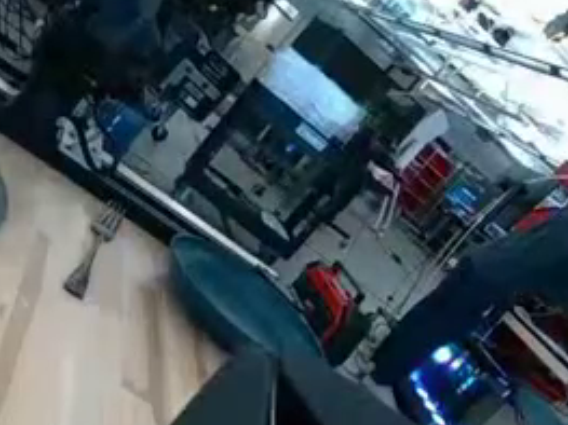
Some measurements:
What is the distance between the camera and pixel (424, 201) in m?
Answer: 4.12
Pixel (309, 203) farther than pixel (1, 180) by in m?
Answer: 3.29
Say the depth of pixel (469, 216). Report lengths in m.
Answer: 4.07
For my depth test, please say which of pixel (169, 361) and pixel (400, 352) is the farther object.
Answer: pixel (400, 352)
